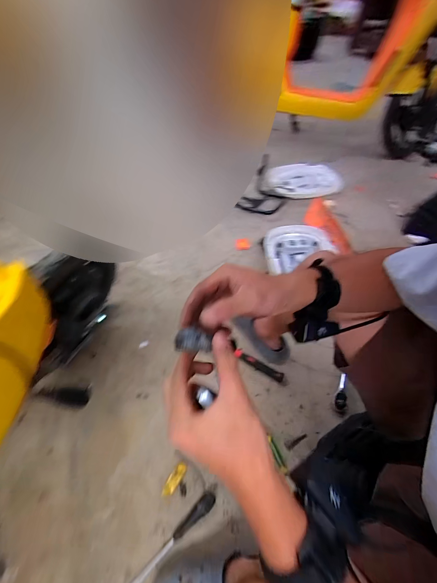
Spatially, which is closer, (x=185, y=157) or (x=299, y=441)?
(x=299, y=441)

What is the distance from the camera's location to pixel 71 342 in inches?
25.02

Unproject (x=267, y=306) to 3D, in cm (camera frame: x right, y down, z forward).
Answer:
(5.3, 1.6, 28.1)

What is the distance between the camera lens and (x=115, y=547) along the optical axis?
564 mm

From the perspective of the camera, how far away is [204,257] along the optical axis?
1.060m

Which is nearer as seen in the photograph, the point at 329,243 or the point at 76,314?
the point at 76,314

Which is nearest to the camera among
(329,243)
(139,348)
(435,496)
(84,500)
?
(435,496)

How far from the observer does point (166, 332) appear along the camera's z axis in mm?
877

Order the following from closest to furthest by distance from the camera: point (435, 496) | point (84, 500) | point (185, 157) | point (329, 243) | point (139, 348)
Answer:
point (435, 496) < point (84, 500) < point (139, 348) < point (329, 243) < point (185, 157)

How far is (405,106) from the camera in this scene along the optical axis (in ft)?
4.720

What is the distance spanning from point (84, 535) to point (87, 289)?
22.07 inches

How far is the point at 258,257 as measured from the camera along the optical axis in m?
1.094

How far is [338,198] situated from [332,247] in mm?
402

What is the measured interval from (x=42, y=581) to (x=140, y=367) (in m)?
0.463

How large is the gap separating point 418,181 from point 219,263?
45.23 inches

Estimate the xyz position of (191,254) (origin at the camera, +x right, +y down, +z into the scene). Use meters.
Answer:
(-0.109, -0.151, 1.059)

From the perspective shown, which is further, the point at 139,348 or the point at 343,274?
the point at 139,348

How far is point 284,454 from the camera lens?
65.9cm

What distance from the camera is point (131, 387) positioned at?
30.03 inches

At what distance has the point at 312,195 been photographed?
4.465ft

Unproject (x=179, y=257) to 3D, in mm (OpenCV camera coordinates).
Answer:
(-156, -137, 1050)

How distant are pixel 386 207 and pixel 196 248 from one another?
933mm

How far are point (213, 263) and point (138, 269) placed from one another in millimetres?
298
